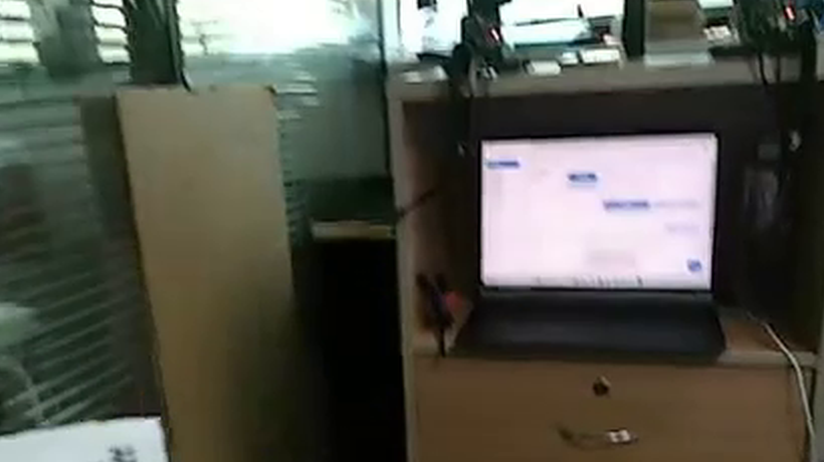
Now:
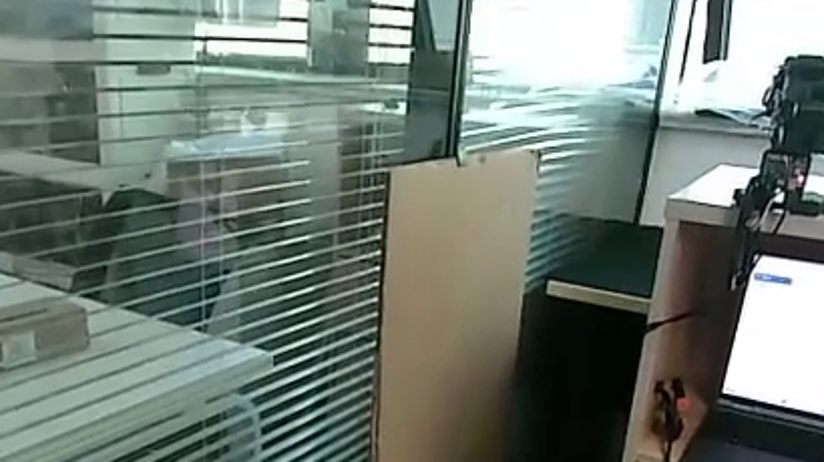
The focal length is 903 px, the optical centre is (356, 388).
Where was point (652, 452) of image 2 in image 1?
[427, 342]
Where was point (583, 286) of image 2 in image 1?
[346, 220]
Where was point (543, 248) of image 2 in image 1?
[301, 198]
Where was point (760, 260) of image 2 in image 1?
[488, 146]
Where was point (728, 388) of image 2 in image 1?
[487, 279]
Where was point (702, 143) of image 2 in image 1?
hidden
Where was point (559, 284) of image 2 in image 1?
[323, 224]
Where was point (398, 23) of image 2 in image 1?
out of view
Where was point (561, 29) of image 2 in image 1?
out of view
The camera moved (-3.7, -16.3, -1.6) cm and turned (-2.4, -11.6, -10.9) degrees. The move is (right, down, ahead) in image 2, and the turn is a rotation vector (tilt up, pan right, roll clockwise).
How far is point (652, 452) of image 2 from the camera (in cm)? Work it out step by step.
Same point in image 1: (427, 342)
Lens distortion: small
Corrected for the turn = (427, 342) rotated by (2.4, 11.6, 10.9) degrees = (628, 334)
Shift in y = 334 - 452 = -118 px
Pixels from centre = 334 - 388 = -54 px
Depth = (focal length * move down - pixels from centre * move ahead) / shift = (903 * (-16.3) - (-54) * (-1.6)) / (-118) = (-14718.9 - 86.4) / (-118) = -14805.3 / (-118) = 125.5 cm
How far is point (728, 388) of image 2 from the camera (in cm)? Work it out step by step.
Same point in image 1: (487, 279)
Lens distortion: small
Corrected for the turn = (487, 279) rotated by (2.4, 11.6, 10.9) degrees = (706, 280)
Shift in y = 280 - 388 = -108 px
Pixels from centre = 280 - 388 = -108 px
Depth = (focal length * move down - pixels from centre * move ahead) / shift = (903 * (-16.3) - (-108) * (-1.6)) / (-108) = (-14718.9 - 172.8) / (-108) = -14891.7 / (-108) = 137.9 cm
